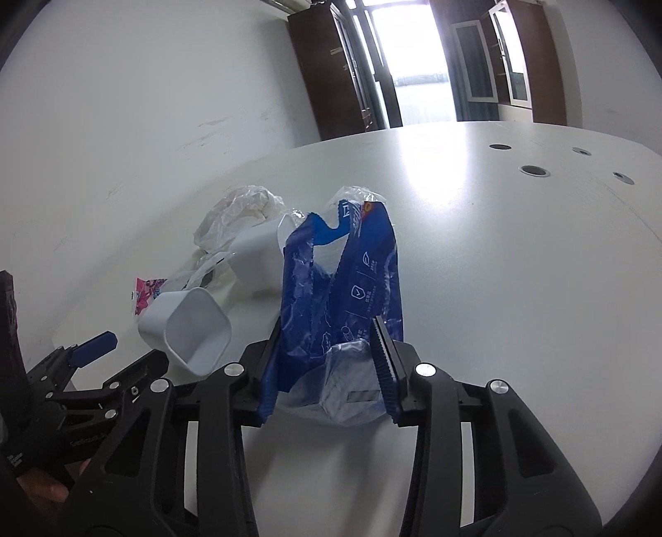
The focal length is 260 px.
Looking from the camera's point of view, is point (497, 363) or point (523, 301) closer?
point (497, 363)

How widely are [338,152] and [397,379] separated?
2.527ft

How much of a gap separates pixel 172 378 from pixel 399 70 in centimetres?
363.7

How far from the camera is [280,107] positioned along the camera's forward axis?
5.195ft

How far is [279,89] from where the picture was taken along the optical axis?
1.56 m

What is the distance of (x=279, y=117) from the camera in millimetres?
1589

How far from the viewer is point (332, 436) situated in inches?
4.80

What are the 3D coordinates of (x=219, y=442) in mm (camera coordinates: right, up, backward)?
(-27, -46, -48)

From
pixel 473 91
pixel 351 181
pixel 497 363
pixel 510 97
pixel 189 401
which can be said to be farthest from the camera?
pixel 473 91

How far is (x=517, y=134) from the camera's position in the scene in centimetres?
54.8

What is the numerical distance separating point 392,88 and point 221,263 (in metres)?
3.32

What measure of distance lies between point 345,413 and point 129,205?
3.018 ft

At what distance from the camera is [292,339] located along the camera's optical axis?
101 mm

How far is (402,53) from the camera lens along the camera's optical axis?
231.8cm

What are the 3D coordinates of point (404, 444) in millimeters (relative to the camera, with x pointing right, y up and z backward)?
(41, -99, -106)

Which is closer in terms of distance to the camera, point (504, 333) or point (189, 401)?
point (189, 401)

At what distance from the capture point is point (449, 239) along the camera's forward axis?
9.46 inches

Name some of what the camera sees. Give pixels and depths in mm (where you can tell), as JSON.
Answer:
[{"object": "white worktop", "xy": [516, 264], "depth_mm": 183}, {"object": "blue tissue bag", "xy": [343, 289]}]
